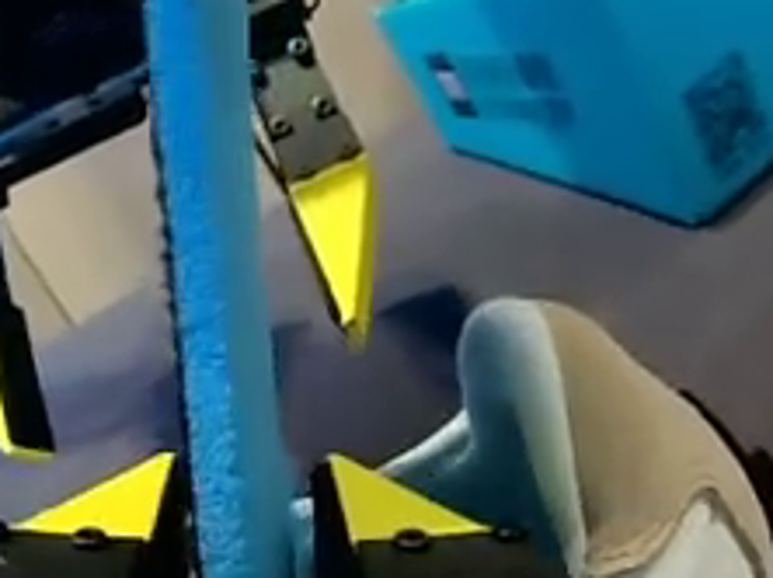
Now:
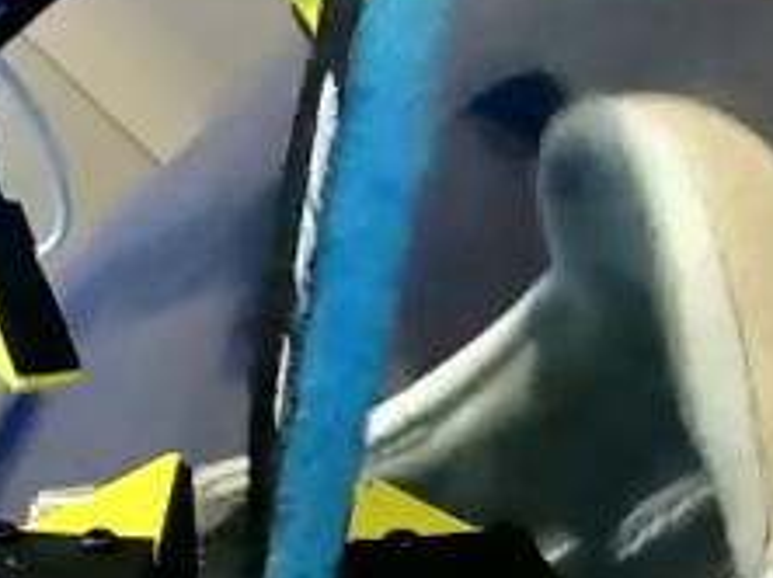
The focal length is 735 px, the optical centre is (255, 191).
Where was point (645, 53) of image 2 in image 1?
[551, 282]
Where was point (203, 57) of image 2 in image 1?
[134, 227]
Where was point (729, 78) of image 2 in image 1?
[619, 308]
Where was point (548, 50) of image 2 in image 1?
[468, 269]
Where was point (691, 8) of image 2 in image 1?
[597, 248]
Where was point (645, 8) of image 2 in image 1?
[558, 244]
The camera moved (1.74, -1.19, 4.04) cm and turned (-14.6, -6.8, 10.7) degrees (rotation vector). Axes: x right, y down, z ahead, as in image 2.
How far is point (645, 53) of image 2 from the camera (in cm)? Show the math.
Match in image 1: (551, 282)
Lens distortion: too large to triangulate
Depth by eye ≈ 27.8 cm
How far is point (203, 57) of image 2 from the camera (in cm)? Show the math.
Match in image 1: (134, 227)
Lens distortion: small
Without the rotation = (134, 227) rotated by (14.6, 6.8, -10.7) degrees = (212, 53)
Disparity in x = 212 - 203 = 9 px, too small to triangulate
Depth by eye ≈ 175.7 cm
